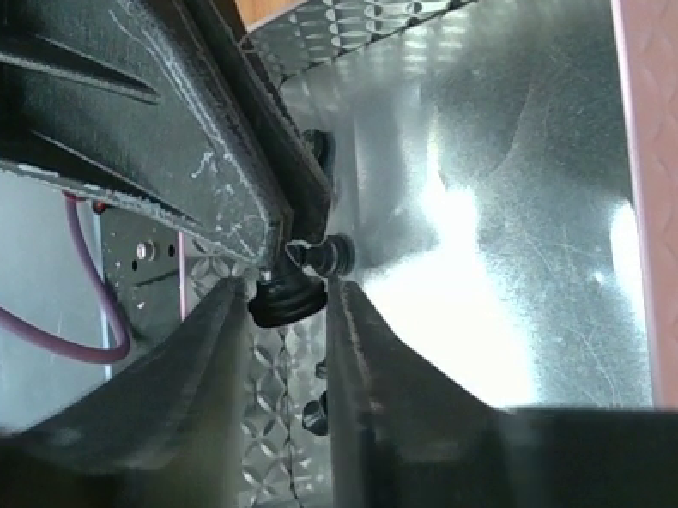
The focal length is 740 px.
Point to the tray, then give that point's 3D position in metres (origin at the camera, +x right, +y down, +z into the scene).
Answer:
(527, 177), at (0.053, -0.022, 0.212)

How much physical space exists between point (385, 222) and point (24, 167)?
0.135 m

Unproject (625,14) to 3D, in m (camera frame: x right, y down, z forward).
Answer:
(0.055, -0.046, 0.142)

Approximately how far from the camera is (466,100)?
0.227 meters

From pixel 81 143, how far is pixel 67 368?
35.4 centimetres

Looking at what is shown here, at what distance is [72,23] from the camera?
0.443 feet

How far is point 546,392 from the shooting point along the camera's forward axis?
0.210 meters

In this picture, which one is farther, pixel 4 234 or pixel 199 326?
pixel 4 234

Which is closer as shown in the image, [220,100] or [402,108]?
[220,100]

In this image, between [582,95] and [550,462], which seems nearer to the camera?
[550,462]

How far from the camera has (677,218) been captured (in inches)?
5.82

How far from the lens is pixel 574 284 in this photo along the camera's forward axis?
20.3 cm

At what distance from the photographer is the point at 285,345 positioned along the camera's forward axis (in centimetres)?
29.5

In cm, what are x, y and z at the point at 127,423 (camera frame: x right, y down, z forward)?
(-2.1, 1.7, 7.4)

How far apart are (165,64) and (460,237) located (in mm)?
127

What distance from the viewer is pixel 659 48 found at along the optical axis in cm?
15.0

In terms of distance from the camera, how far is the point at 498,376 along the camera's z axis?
0.727 feet
